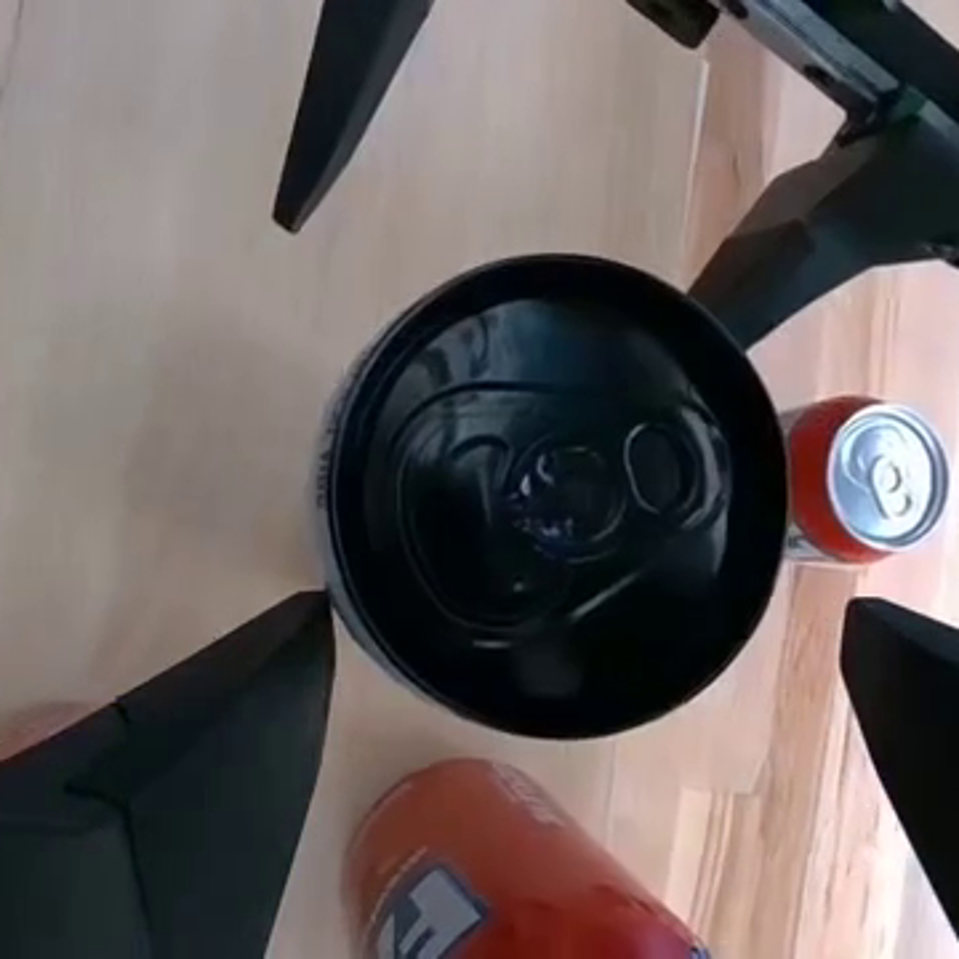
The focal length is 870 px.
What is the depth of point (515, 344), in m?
0.101
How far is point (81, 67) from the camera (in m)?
0.230
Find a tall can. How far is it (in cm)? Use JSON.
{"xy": [867, 454], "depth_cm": 31.8}
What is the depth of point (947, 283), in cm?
48.1
